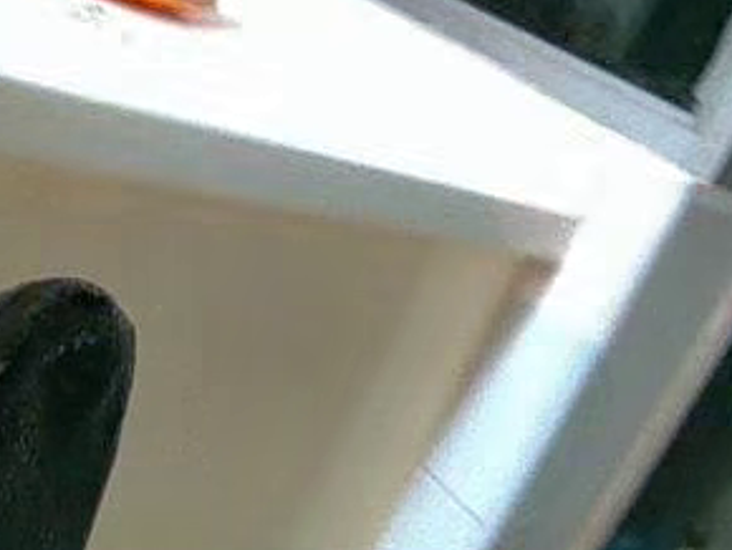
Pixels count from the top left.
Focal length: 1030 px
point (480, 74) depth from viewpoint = 82.4cm
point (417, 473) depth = 81.5cm
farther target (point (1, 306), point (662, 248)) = Point (662, 248)
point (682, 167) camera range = 72.8cm
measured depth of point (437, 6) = 91.0cm
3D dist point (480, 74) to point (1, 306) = 76.7cm
